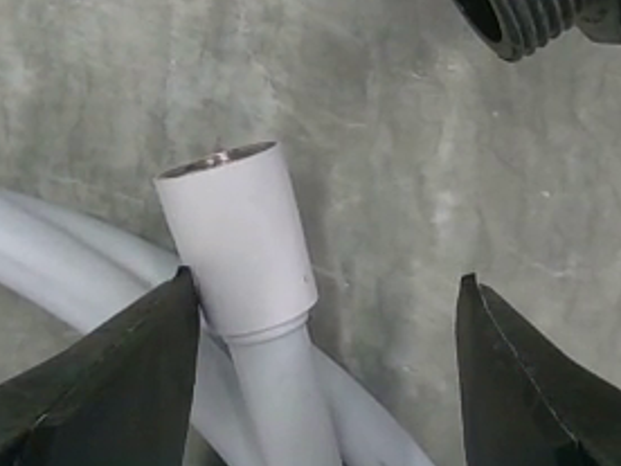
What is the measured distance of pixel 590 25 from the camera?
0.104m

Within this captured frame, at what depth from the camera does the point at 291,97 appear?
0.183 metres

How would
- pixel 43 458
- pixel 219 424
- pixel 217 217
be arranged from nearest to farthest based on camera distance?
1. pixel 43 458
2. pixel 217 217
3. pixel 219 424

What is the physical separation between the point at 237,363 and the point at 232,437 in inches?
0.81

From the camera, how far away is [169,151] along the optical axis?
184mm

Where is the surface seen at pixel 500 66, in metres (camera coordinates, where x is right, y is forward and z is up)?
(0.040, 0.183, 0.035)

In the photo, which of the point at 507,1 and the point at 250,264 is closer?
the point at 507,1

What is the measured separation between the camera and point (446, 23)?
0.181 metres

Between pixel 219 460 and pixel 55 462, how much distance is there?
0.114 m

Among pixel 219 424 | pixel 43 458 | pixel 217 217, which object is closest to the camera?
pixel 43 458

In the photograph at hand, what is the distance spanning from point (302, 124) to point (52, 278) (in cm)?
5.9

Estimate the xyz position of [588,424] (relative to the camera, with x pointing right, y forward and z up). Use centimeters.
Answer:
(2.8, 8.7, -1.9)

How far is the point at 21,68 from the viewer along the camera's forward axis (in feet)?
0.593

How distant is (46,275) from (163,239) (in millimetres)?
32

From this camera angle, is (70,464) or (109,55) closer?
(70,464)

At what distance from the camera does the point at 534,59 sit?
0.183 meters

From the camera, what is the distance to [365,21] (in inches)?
7.11

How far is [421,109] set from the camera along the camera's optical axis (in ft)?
0.604

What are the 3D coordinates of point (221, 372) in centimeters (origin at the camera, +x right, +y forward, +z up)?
(-1.7, 17.2, -2.7)

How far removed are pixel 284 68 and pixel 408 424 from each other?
82 mm

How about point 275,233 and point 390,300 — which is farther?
point 390,300

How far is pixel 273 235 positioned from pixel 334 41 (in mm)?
50

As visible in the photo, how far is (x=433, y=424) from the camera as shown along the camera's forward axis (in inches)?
7.76
